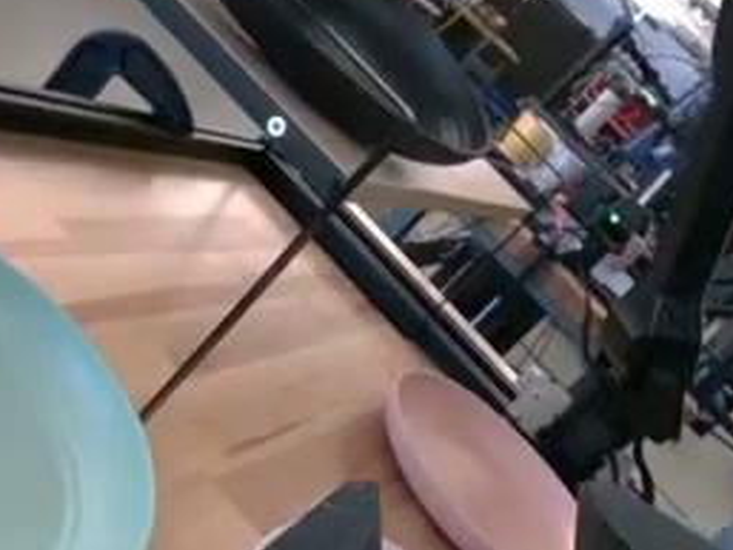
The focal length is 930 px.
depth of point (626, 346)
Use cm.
70.0 cm.
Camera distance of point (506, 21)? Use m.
4.386 m.
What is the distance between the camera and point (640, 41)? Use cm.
410.6 cm.
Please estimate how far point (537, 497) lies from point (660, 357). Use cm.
14.5 cm.
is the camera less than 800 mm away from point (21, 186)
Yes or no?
Yes.
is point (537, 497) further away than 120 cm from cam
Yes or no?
No.
